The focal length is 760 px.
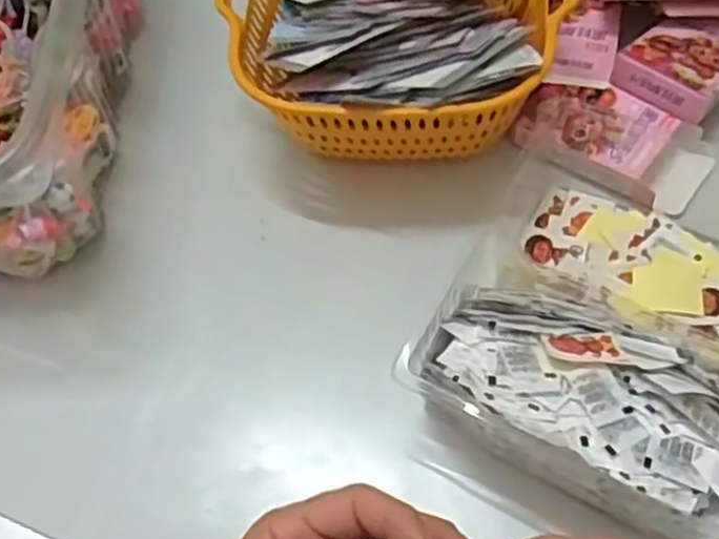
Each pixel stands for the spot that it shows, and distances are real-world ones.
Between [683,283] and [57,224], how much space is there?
0.36 metres

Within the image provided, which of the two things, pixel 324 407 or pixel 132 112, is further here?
pixel 132 112

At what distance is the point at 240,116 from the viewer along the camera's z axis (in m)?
0.55

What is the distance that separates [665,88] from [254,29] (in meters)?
0.26

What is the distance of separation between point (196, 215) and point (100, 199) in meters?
0.07

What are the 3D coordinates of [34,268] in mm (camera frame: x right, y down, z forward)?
(-198, 1, 488)

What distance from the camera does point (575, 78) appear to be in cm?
51.3

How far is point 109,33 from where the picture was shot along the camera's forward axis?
554mm

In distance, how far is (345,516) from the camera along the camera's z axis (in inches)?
12.31

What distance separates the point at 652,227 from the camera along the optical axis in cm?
46.1

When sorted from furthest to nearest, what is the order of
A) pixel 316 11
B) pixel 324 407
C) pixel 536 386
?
pixel 316 11 → pixel 324 407 → pixel 536 386

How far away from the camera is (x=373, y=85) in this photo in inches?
17.89

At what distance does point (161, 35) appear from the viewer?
2.045 ft

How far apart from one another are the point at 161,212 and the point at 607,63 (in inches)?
12.42

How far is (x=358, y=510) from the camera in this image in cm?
31.0

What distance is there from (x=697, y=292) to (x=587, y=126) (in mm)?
131

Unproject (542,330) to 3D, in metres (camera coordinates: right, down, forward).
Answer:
(0.097, 0.032, 0.392)

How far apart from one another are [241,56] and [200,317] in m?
0.16

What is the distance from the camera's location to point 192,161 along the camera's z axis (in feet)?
1.77

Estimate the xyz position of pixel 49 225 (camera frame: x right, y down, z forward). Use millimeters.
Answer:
(-175, -23, 455)

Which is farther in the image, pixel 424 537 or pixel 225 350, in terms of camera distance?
pixel 225 350

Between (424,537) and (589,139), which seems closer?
(424,537)

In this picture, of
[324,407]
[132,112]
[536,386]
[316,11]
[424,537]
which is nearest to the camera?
[424,537]
